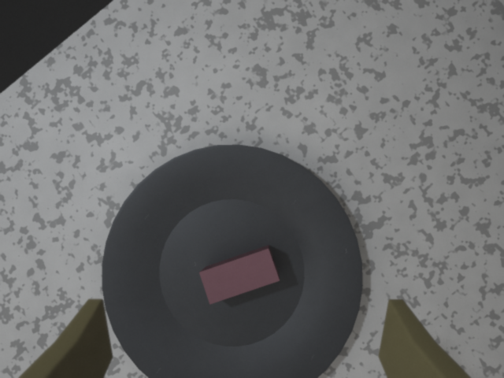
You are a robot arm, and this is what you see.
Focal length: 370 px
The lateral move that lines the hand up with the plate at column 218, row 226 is 3.1 cm to the left.
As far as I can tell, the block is 35.3 cm from the camera.
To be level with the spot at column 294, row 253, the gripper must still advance 24.0 cm.
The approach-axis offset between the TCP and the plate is 25.7 cm.
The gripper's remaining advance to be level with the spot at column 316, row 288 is 22.1 cm.
